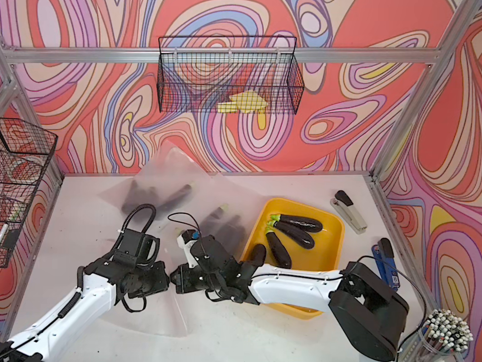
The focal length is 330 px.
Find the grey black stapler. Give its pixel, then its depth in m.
(340, 203), 1.102 m
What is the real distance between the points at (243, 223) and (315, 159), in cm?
40.1
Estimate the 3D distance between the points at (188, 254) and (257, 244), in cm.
21.1
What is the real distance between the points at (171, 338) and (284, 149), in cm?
73.0
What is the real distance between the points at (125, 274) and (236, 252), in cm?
48.3
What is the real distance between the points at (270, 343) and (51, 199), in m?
0.893
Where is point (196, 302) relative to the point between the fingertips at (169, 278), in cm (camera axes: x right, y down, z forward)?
7.1, 8.0, 5.8
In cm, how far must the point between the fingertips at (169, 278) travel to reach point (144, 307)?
15.1
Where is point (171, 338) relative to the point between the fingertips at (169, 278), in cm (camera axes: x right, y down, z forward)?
0.5, 15.3, -0.5
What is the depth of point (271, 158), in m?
1.227
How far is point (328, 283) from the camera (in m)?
0.525
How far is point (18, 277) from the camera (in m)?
1.004
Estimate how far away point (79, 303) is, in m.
0.521
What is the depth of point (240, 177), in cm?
124.7
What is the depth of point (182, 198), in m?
1.136
